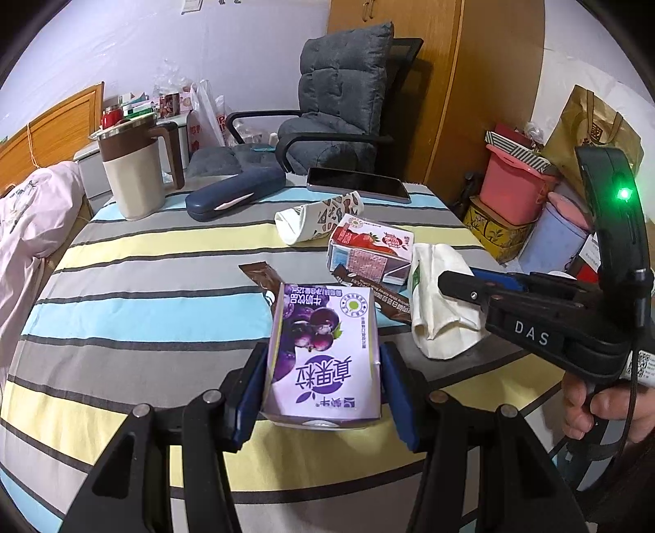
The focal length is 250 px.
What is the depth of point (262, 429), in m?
0.124
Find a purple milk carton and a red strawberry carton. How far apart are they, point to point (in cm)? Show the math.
Purple milk carton: pixel (324, 353), depth ≈ 10.9 cm
Red strawberry carton: pixel (369, 250), depth ≈ 20.2 cm
Gap in the image plane ≈ 6.8 cm
Depth gap = 20.2 - 10.9 = 9.3 cm
Total distance = √(gap in the image plane² + depth gap²) = √(6.8² + 9.3²) = 11.5 cm
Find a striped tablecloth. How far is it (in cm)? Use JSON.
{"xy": [123, 295], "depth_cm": 17.5}
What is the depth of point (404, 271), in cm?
20.0
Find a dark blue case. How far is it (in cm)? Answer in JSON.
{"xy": [236, 193], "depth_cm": 28.3}
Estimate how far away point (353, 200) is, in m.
0.242
